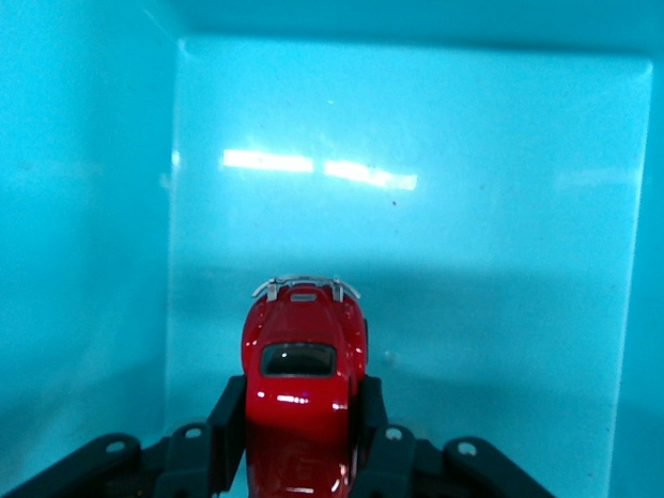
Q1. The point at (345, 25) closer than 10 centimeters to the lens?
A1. No

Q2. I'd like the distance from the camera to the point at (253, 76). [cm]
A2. 19.3 centimeters

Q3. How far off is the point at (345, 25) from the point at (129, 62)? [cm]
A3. 8.9 centimeters

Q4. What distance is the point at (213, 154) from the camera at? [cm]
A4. 19.7 centimeters

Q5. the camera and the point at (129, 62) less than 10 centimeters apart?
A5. No

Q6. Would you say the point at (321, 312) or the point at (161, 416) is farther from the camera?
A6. The point at (161, 416)

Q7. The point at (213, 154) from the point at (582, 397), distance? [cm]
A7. 21.1 centimeters

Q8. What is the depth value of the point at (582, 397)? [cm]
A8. 19.6 centimeters

